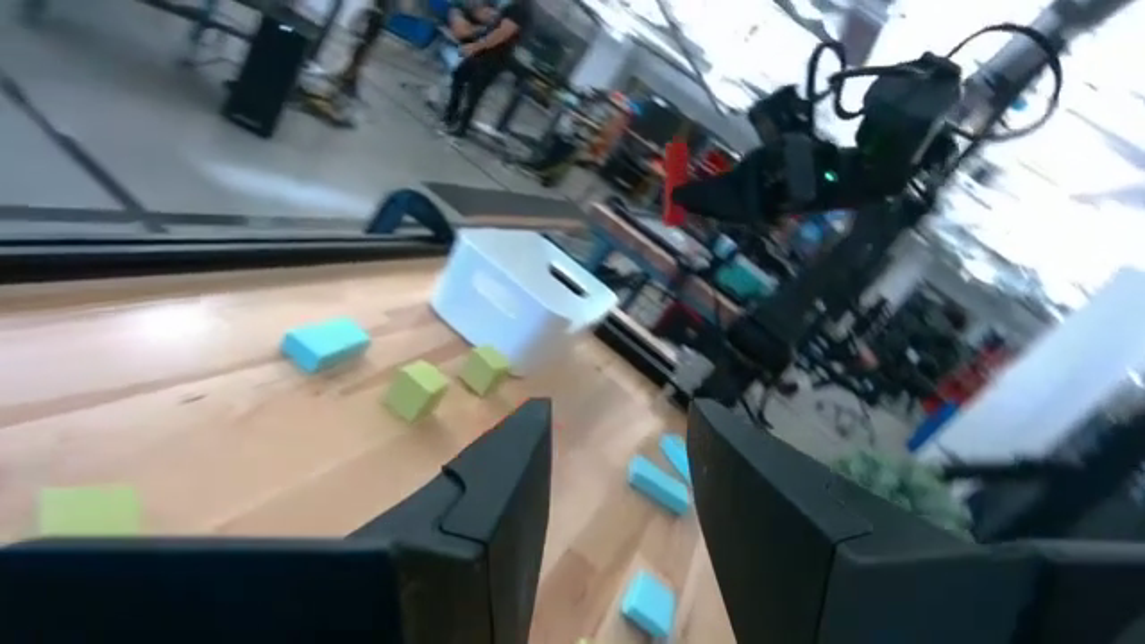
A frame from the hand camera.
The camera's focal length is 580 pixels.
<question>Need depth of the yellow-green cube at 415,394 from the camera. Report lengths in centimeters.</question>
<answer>Around 39.6 cm.</answer>
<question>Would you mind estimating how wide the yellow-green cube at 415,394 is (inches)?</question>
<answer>Around 1.3 in.</answer>
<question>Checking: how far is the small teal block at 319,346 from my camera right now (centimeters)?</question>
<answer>Around 38.6 cm.</answer>
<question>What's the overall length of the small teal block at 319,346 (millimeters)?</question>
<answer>Around 58 mm.</answer>
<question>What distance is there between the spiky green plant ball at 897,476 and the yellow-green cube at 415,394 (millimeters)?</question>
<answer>Around 475 mm.</answer>
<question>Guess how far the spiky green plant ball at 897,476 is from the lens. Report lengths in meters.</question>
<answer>Around 0.573 m.</answer>
